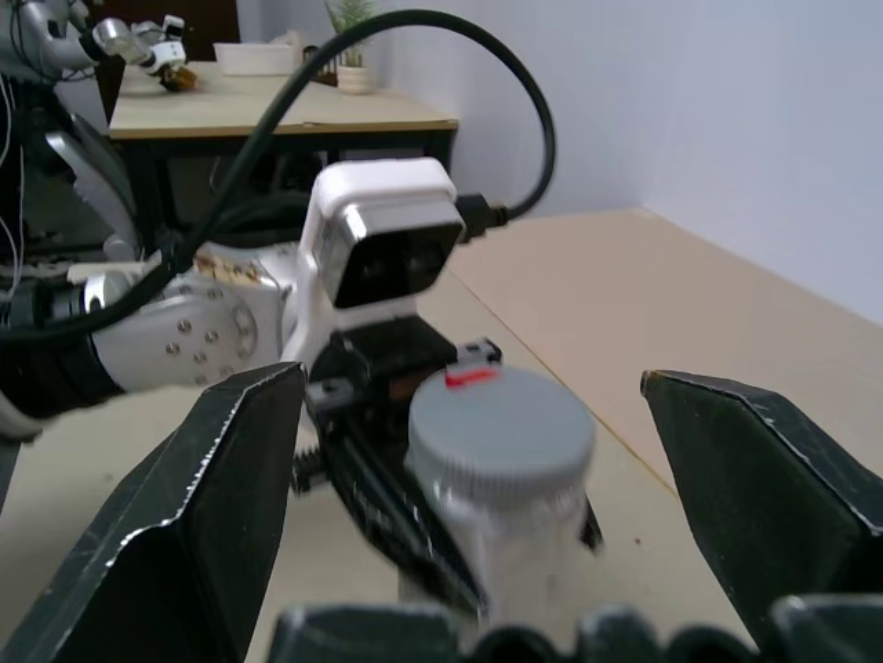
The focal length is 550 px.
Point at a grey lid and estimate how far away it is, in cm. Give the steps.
Pixel: (511, 435)
Endpoints: (410, 433), (593, 433)
Size in the image = 593 - 410 = 183 px
Real size ~ 4.6 cm
Depth = focal length * real size / size in the image = 550 * 4.6 / 183 = 13.8 cm
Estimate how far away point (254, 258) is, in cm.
24.9
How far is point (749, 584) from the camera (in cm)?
7.4
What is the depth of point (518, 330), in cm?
52.8
